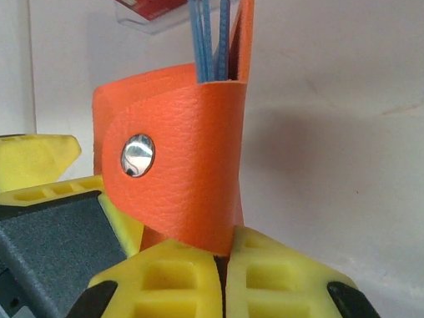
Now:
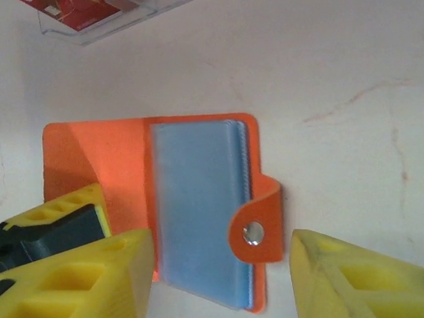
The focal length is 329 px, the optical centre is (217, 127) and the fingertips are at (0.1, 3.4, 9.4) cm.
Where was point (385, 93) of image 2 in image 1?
out of view
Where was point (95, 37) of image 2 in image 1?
[165, 26]
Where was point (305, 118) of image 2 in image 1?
[384, 110]
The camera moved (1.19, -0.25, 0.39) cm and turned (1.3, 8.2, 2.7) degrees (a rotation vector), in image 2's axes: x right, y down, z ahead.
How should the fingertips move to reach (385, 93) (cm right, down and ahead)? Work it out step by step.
In image 1: out of view, so can't triangulate
Estimated depth ≈ 12.1 cm
Right of the camera = (x - centre x) × depth / focal length = (385 - 217) × 12.1 / 329 = 6.2 cm
Down from the camera = (y - centre y) × depth / focal length = (93 - 127) × 12.1 / 329 = -1.3 cm
From the fingertips = (right, down, depth) - fingertips = (6.2, -1.3, 12.1) - (0.1, 3.4, 9.4) = (6.1, -4.7, 2.7) cm
Between the fingers? no
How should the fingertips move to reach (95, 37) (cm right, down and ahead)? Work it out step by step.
In image 1: (165, 26)
Lens distortion: small, but the shift is too small to rely on once the turn is undone
Estimated depth ≈ 25.1 cm
Right of the camera = (x - centre x) × depth / focal length = (95 - 217) × 25.1 / 329 = -9.3 cm
Down from the camera = (y - centre y) × depth / focal length = (37 - 127) × 25.1 / 329 = -6.9 cm
From the fingertips = (right, down, depth) - fingertips = (-9.3, -6.9, 25.1) - (0.1, 3.4, 9.4) = (-9.4, -10.3, 15.7) cm
Between the fingers? no
